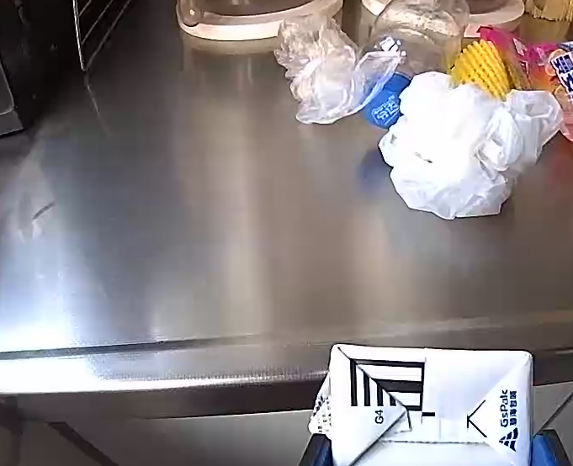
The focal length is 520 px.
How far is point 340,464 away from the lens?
10.4 centimetres

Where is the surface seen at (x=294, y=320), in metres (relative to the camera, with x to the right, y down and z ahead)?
(0.003, 0.038, 0.229)

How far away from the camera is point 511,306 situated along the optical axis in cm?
22.2

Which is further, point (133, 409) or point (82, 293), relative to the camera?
point (82, 293)

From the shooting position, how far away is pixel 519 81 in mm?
321

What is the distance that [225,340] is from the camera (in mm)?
225

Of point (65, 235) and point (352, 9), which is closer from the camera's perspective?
point (65, 235)

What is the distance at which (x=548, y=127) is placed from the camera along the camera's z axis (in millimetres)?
232

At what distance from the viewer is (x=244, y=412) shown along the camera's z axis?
0.222 m

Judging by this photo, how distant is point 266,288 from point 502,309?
0.364 ft

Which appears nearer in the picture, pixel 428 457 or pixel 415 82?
pixel 428 457

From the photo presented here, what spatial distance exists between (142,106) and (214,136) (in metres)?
0.076

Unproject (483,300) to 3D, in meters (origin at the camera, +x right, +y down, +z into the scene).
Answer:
(0.091, 0.031, 0.225)

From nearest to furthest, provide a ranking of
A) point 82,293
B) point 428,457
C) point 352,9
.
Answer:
point 428,457
point 82,293
point 352,9

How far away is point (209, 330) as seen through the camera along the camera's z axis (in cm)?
23.0

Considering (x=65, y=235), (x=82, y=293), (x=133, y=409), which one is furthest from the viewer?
(x=65, y=235)

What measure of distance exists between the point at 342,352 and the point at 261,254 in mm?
144

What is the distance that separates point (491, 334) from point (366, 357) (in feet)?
0.410

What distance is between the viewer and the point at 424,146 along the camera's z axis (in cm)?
23.9

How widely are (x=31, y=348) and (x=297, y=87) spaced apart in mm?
215

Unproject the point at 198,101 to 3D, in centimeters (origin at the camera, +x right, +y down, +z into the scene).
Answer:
(-6.5, -9.2, 35.3)

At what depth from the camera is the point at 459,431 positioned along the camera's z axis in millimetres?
104

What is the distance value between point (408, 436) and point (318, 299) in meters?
0.131
